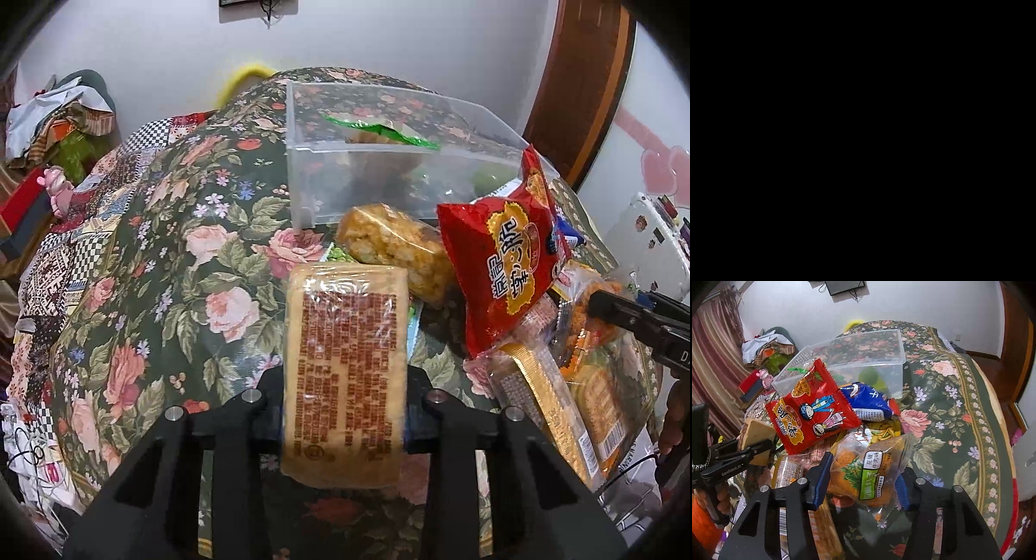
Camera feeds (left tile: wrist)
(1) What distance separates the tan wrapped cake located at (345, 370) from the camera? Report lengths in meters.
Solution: 0.074 meters.
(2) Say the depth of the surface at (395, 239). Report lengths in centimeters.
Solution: 14.8 centimeters.
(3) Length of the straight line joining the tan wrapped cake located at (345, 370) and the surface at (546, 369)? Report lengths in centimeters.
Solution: 10.6 centimeters.
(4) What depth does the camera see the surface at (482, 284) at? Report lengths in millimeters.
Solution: 117 millimeters.
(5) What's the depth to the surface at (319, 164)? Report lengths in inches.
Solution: 5.9 inches.
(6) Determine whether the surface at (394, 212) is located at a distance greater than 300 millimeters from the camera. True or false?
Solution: False.
